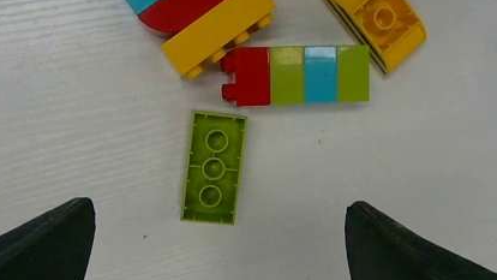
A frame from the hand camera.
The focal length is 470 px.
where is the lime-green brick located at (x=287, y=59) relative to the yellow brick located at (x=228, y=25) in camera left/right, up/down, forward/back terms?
right by 0.032 m, down by 0.016 m, forward by 0.007 m
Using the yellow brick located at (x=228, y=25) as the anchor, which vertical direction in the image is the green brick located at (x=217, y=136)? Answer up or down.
down
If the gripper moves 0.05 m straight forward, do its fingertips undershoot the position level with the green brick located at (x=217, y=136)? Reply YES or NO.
YES
